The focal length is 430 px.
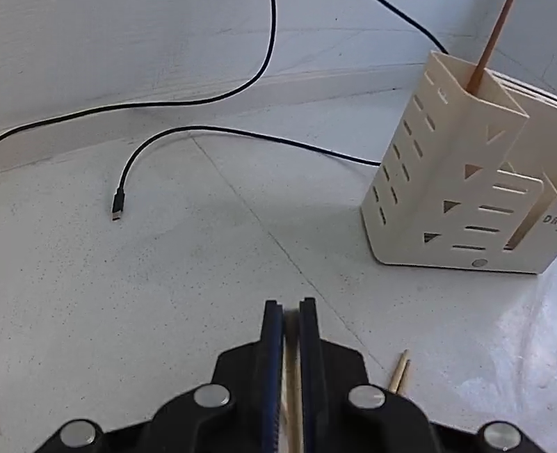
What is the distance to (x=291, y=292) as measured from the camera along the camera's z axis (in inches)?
12.73

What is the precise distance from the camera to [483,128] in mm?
259

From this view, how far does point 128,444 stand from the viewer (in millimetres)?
74

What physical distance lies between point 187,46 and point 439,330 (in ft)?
1.143

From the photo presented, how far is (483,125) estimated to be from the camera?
0.257m

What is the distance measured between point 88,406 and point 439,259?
30.2 centimetres

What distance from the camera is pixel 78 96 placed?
1.156ft

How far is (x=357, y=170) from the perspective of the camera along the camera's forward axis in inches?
17.81

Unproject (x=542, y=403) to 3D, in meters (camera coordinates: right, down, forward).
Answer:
(0.221, 0.152, 0.288)

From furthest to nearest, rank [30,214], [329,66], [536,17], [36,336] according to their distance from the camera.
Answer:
1. [536,17]
2. [329,66]
3. [30,214]
4. [36,336]

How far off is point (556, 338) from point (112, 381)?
0.388 m

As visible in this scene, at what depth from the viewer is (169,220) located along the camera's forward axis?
34.7cm

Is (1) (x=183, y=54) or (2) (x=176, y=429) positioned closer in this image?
(2) (x=176, y=429)

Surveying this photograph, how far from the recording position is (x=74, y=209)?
33.2 cm

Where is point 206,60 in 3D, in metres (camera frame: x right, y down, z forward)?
(-0.075, -0.170, 0.413)

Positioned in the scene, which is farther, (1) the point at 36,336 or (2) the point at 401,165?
(2) the point at 401,165

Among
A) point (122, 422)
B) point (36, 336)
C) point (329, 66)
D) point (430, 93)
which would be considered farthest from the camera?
point (329, 66)

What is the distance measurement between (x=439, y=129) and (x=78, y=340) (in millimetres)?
282

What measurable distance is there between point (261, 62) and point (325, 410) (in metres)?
0.440

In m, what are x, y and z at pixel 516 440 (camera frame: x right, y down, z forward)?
(0.042, 0.039, 0.061)

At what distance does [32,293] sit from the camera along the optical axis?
0.269 m

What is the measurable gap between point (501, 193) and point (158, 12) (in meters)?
0.333

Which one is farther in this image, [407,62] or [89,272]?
[407,62]
